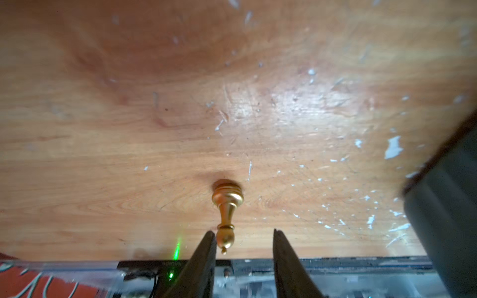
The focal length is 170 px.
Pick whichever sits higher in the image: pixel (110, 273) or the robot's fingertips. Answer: The robot's fingertips.
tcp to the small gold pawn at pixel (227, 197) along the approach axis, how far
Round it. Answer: 0.04 metres.
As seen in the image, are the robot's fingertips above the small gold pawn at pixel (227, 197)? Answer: No.
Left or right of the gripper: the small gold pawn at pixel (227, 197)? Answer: Left.
